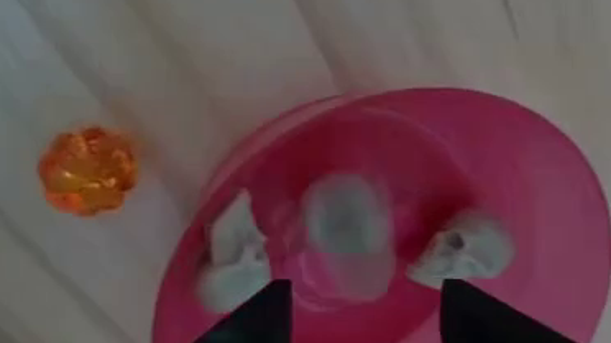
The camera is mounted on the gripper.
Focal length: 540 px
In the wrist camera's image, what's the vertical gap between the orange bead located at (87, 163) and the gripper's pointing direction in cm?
Moving 2.1 centimetres up aligns it.
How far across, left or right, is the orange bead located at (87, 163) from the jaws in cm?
About 6.6 centimetres to the left.
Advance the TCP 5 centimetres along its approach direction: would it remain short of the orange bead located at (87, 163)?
No.
